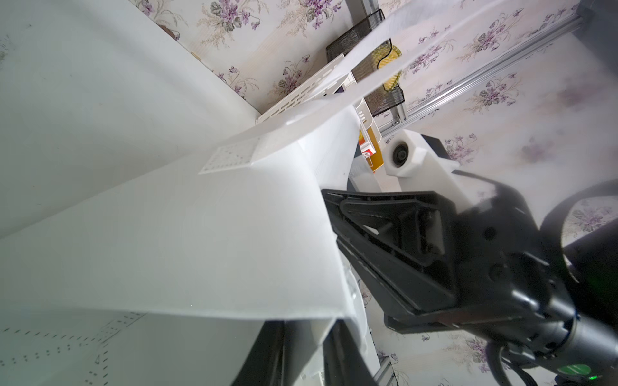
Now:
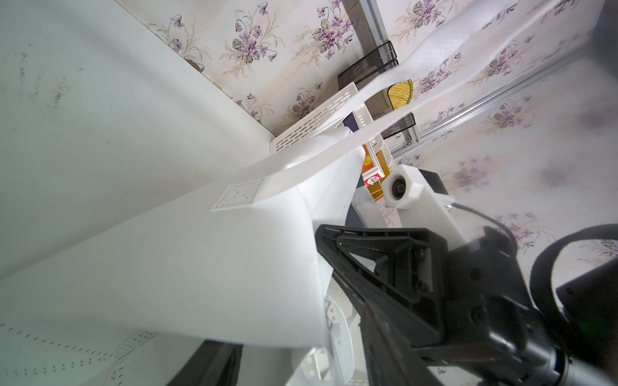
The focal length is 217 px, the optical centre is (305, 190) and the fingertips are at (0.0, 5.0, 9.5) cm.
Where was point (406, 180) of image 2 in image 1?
[408, 145]
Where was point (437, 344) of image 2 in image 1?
[451, 307]
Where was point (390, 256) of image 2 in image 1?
[395, 223]
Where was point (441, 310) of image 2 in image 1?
[454, 272]
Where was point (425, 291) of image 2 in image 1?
[437, 253]
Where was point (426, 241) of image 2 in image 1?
[434, 204]
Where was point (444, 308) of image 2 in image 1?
[457, 270]
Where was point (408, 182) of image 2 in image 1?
[411, 146]
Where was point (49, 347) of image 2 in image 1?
[24, 336]
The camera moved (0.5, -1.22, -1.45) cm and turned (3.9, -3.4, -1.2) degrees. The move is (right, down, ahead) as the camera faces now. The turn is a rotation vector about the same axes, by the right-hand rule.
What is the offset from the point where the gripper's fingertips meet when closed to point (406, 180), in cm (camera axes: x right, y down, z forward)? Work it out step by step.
Same point in image 1: (408, 145)
Lens distortion: small, but non-square pixels can throw off triangulation
Depth by eye ~ 19.1 cm
Right of the camera = (x - centre x) * depth / focal length = (406 - 305) * 19.1 / 217 = 8.9 cm
Down from the camera = (y - centre y) * depth / focal length = (180 - 190) * 19.1 / 217 = -0.9 cm
From the fingertips = (right, down, depth) - fingertips = (8.9, -0.9, 19.1) - (0.0, 5.0, 9.5) = (8.9, -5.9, 9.6) cm
Between the fingers? no
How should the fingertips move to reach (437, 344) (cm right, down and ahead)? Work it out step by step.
Same point in image 1: (451, 307)
Lens distortion: small
Without the rotation = (451, 307) rotated by (-3.9, 3.4, 1.2) degrees = (474, 336)
Shift in x = 474 - 437 = 37 px
Pixels from centre = 474 - 305 = 169 px
Depth = (focal length * move right - pixels from centre * move ahead) / shift = (217 * 0.5 - 169 * (-1.45)) / 37 = (108.5 - (-245.05)) / 37 = 353.55 / 37 = 9.6 cm
Right of the camera ~ 5.9 cm
Down from the camera ~ 6.4 cm
From the fingertips = (right, down, depth) - fingertips = (5.9, 6.4, 9.6) - (0.0, 5.0, 9.5) = (5.9, 1.4, 0.1) cm
Between the fingers? no
